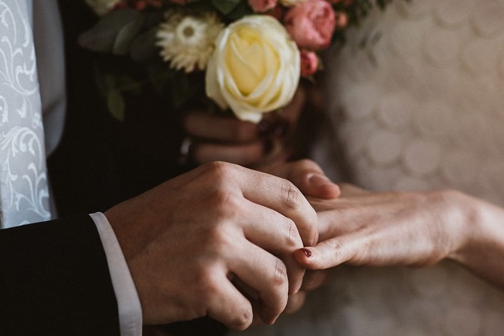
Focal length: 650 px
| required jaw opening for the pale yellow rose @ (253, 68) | 7 cm |
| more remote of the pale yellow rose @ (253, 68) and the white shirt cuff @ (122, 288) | the pale yellow rose |
